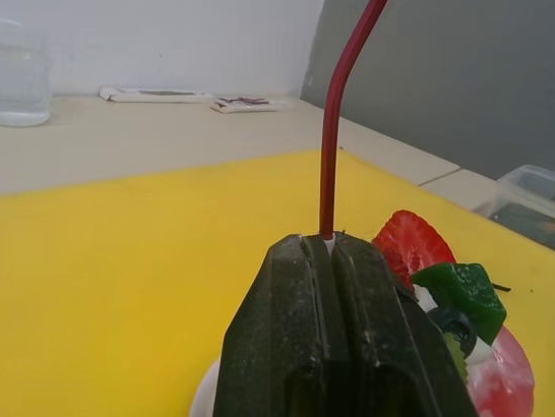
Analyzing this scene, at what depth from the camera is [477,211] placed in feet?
1.583

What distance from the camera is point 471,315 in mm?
115

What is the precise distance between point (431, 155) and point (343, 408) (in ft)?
2.264

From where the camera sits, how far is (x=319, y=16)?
839 millimetres

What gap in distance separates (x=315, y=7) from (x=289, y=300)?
871 mm

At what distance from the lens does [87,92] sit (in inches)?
22.36

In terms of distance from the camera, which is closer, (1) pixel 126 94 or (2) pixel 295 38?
(1) pixel 126 94

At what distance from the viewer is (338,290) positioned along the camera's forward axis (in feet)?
0.227

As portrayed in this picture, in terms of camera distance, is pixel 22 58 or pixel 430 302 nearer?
pixel 430 302

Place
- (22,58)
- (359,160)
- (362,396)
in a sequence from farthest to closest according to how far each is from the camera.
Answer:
(359,160), (22,58), (362,396)

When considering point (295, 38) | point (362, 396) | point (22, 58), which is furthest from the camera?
point (295, 38)

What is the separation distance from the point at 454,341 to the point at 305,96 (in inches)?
34.29

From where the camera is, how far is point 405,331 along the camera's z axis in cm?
6.0

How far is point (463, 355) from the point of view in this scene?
0.331ft

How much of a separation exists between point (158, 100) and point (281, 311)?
61.1 centimetres

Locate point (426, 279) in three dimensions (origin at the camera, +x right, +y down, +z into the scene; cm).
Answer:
(4.6, 2.2, 12.1)

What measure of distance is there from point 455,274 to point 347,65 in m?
0.072

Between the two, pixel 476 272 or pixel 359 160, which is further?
pixel 359 160

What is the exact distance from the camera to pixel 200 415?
0.145 metres

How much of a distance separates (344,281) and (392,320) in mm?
11

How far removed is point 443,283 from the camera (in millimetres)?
118

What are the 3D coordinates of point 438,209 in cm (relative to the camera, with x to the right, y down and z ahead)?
(16.6, 0.1, 40.9)

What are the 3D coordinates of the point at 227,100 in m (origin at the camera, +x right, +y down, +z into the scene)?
(-0.088, -0.190, 0.708)
